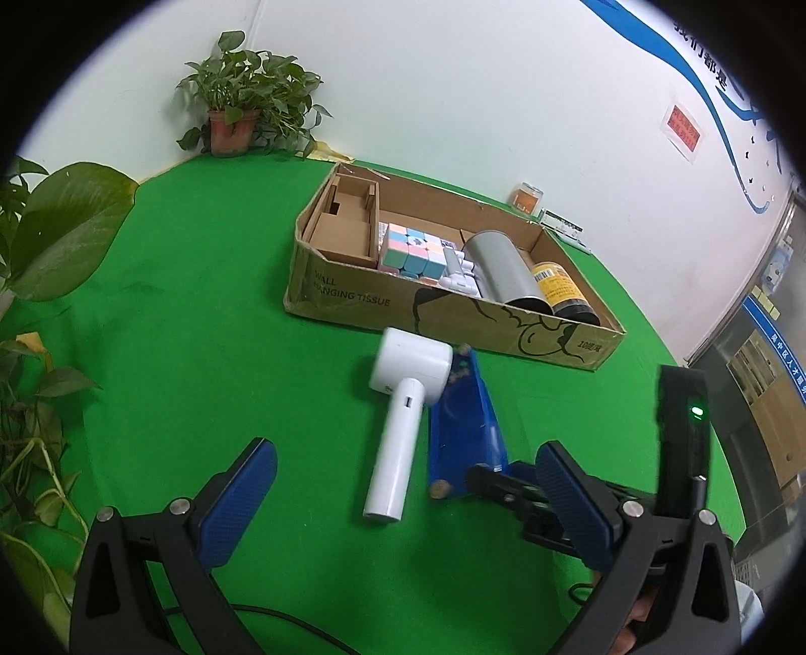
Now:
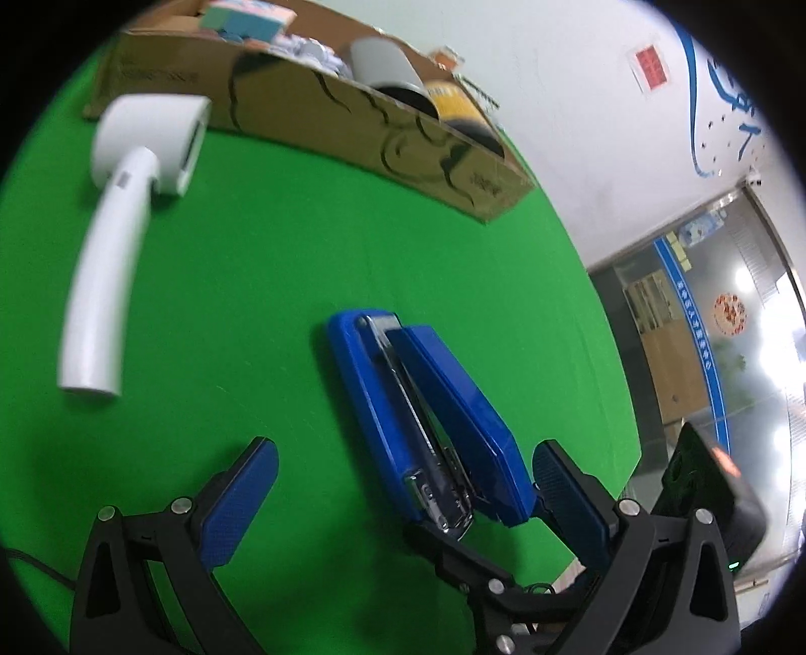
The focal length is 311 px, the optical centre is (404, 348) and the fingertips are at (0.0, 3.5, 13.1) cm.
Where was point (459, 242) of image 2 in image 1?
[577, 395]
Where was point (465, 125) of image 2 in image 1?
[571, 308]
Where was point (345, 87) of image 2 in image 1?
[492, 306]
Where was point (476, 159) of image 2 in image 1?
[582, 331]
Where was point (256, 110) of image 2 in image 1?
[433, 324]
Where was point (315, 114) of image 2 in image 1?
[472, 324]
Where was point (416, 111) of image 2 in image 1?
[538, 313]
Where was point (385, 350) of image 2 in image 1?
[539, 478]
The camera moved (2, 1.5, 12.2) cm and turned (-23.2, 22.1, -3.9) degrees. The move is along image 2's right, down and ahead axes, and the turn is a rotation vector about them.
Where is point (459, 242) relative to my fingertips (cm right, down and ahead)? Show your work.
Match in image 1: (577, 395)
Lens distortion: too large to triangulate
Depth by eye ≈ 28.0 cm
Right of the camera ≈ 5.2 cm
Down from the camera ≈ -10.1 cm
Offset = (right, down, depth) - fingertips = (5.2, -10.1, 28.0) - (0.0, 3.5, 13.1) = (5.2, -13.6, 14.9) cm
Between the fingers? no
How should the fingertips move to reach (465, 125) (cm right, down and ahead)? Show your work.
Match in image 1: (571, 308)
Lens distortion: too large to triangulate
Depth by eye ≈ 21.5 cm
Right of the camera ≈ 5.3 cm
Down from the camera ≈ -19.3 cm
Offset = (right, down, depth) - fingertips = (5.3, -19.3, 21.5) - (0.0, 3.5, 13.1) = (5.3, -22.8, 8.4) cm
Between the fingers? no
